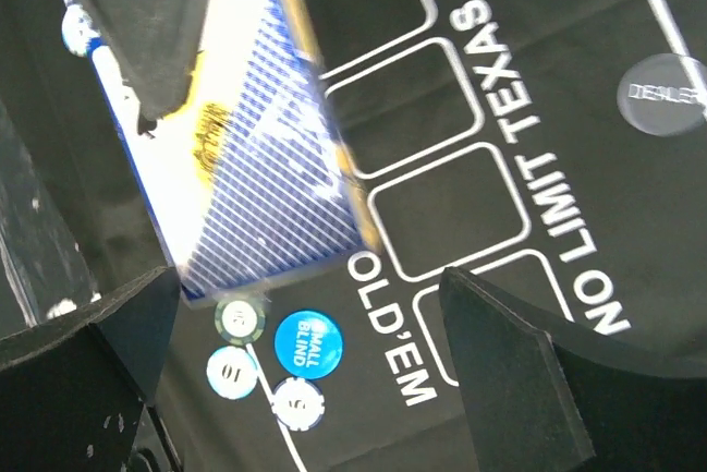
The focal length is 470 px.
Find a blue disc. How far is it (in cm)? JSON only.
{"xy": [308, 336], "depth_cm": 34.2}
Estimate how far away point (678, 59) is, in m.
0.295
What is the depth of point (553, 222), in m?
0.313
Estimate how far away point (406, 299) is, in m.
0.333
